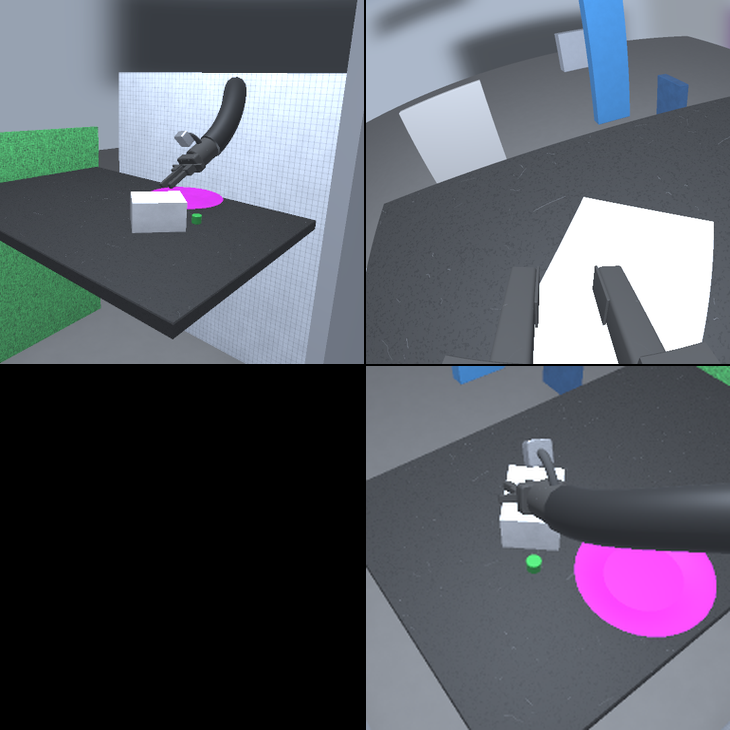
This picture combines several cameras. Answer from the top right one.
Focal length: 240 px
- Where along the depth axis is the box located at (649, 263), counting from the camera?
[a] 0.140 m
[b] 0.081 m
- [a] 0.140 m
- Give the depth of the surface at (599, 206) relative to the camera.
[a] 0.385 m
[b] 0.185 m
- [b] 0.185 m
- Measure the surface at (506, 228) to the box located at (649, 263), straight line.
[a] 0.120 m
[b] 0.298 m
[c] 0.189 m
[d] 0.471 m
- [c] 0.189 m
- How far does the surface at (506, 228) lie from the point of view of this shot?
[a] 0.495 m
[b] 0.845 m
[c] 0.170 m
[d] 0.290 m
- [d] 0.290 m
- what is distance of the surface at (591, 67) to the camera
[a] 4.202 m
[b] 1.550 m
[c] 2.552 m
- [b] 1.550 m
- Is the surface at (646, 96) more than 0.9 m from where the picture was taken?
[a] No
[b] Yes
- [b] Yes
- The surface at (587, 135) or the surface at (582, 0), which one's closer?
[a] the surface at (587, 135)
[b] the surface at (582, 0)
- [a] the surface at (587, 135)
